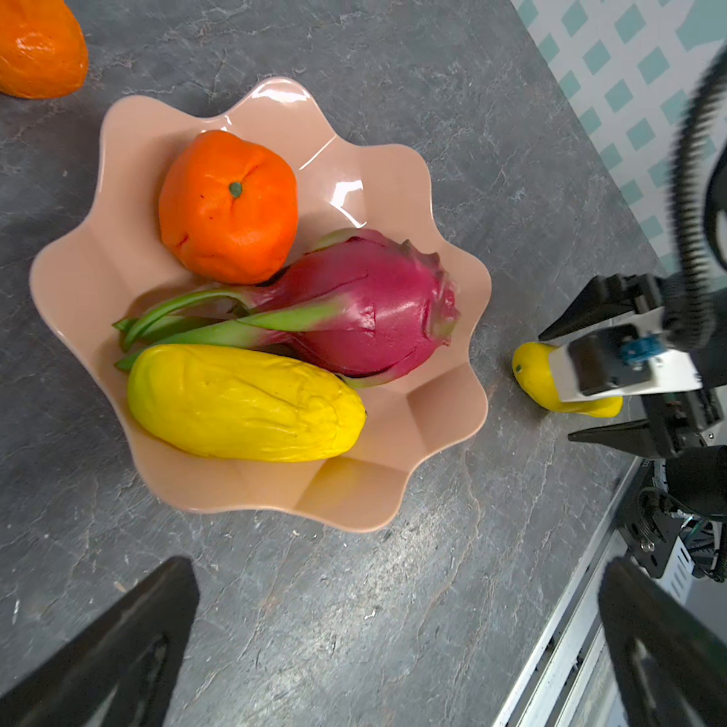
Prompt: Which way to the dragon fruit at (360, 301) from the tool tip, left or right?
Response: Left.

Prompt: If we only count the gripper's forward direction, how far is the dragon fruit at (360, 301) from the fingertips? A rough figure will do. Write numbers in words.
Response: One hundred forty millimetres.

Prompt: In its own camera frame, must the tool tip rise or drop to point straight at the dragon fruit at (360, 301)?
Response: Up.

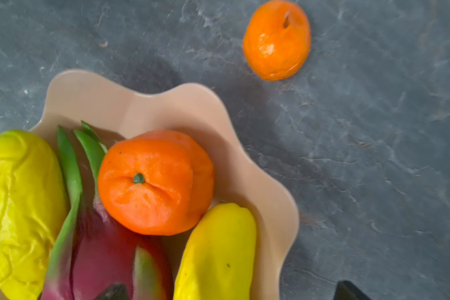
Prompt: Which way to the yellow fruit from the tool tip, left or right?
Response: Left.

Prompt: If we only count the gripper's forward direction, how far is the yellow fruit from the fingertips? A rough figure will do. Write numbers in words.
Response: Twenty-three millimetres.

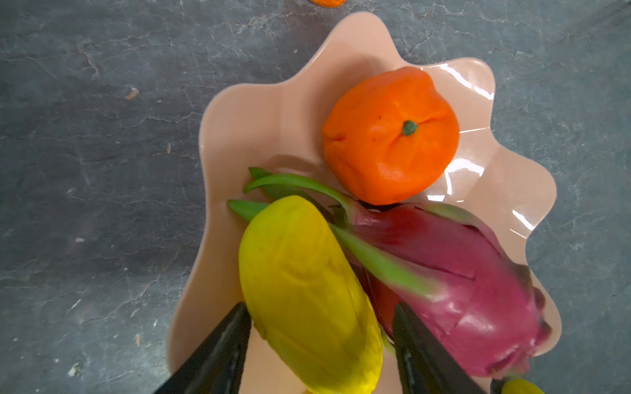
Prompt: Which way to the peach-pink fruit bowl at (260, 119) from the tool tip, left or right?
Response: Left.

Prompt: If we only count the gripper's forward direction, how far is the tangerine from the fingertips? A rough figure will do. Write numbers in words.
Response: Forty-three millimetres.

